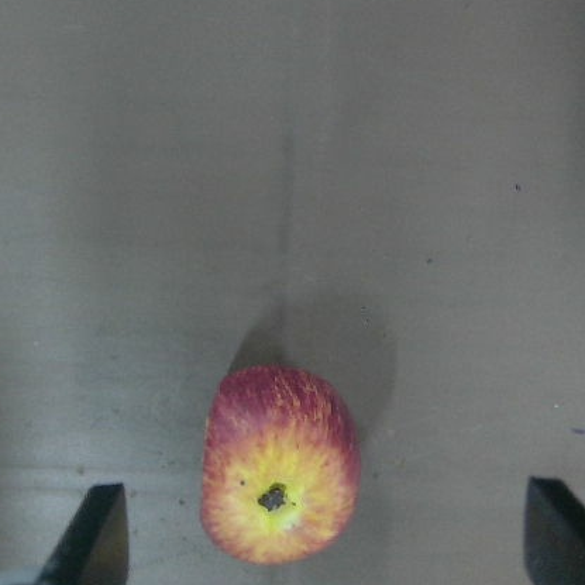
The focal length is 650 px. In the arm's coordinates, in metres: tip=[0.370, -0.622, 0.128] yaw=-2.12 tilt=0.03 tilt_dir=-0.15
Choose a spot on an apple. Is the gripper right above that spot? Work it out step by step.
Apple: at (281, 465)
Spot straight below the gripper: (310, 410)
Error right in the picture ≈ -0.011 m
Error up in the picture ≈ -0.017 m
Picture right, in the arm's axes = (cos(yaw), sin(yaw)) = (cos(-2.12), sin(-2.12)) = (-0.522, -0.853)
Picture up, in the arm's axes = (-sin(yaw), cos(yaw)) = (0.853, -0.522)
Move = error right * picture right + error up * picture up = -0.011 * (-0.522, -0.853) + (-0.017) * (0.853, -0.522) = (-0.009, 0.018) m
Target = tip + move = (0.370, -0.622) + (-0.009, 0.018) = (0.361, -0.604) m
Length of the move = sqrt((-0.009)^2 + 0.018^2) = 0.02012 m
Lined up (within 0.02 m)? 0.02012 >= 0.02, so no
